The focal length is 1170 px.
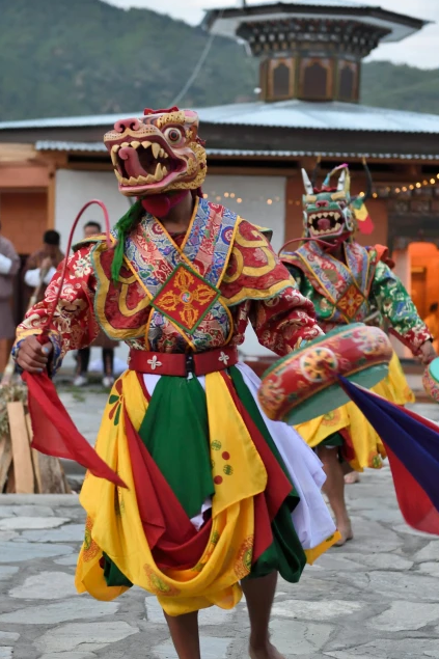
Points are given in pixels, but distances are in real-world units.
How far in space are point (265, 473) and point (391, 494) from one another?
13.4ft

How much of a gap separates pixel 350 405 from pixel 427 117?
11975 mm

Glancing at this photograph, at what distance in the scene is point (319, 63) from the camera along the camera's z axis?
17.4m

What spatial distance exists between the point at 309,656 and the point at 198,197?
1.66 m

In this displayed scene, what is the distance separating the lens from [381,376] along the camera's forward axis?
3347mm

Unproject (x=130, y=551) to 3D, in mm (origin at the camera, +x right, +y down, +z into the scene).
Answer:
(-265, 661, 3475)

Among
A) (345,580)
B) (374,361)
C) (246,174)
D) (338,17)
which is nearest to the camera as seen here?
(374,361)

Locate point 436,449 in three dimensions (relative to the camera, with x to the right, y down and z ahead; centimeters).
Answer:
(64, 36, 346)

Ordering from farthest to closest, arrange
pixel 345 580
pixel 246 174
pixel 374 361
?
pixel 246 174, pixel 345 580, pixel 374 361

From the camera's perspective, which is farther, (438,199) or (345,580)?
(438,199)

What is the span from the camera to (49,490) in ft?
22.8

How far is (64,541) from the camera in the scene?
589cm

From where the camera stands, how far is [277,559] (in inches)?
138

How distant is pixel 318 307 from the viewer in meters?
6.08

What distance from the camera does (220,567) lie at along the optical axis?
3413mm

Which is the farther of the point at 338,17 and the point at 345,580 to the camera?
the point at 338,17

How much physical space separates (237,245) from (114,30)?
160 feet

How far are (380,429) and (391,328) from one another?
99.7 inches

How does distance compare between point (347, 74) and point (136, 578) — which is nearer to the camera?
point (136, 578)

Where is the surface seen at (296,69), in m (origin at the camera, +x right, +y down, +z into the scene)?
(1.14, -3.87, 17.38)

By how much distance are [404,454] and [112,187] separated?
11.4 metres

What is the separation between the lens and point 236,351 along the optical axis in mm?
3801

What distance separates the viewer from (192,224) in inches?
146
